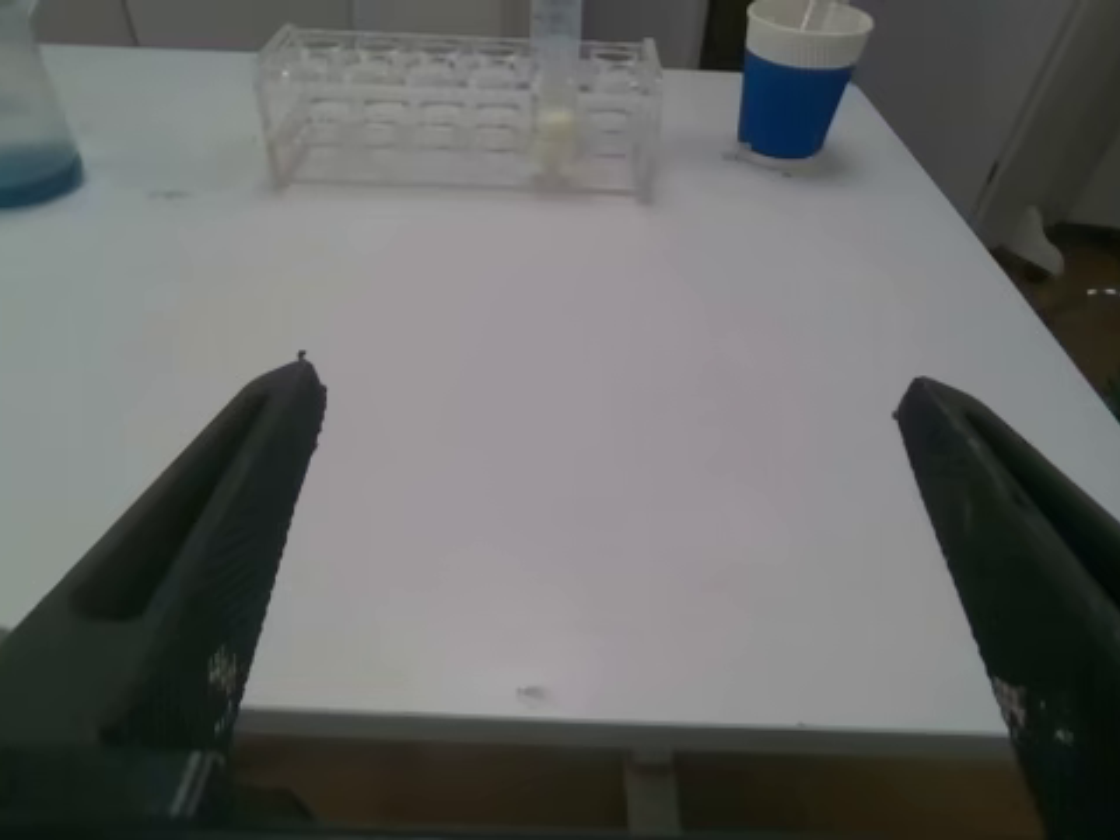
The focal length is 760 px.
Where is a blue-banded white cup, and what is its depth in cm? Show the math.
Location: (803, 50)
Edges: (745, 77), (845, 86)
Apparent size = √((845 - 745)² + (86 - 77)²) = 100 px
Actual size ≈ 6.3 cm
Distance = focal length × actual size / apparent size = 760 × 6.3 / 100 = 47.9 cm
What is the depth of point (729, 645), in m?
0.254
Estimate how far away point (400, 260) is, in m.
0.416
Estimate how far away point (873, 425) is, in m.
0.334
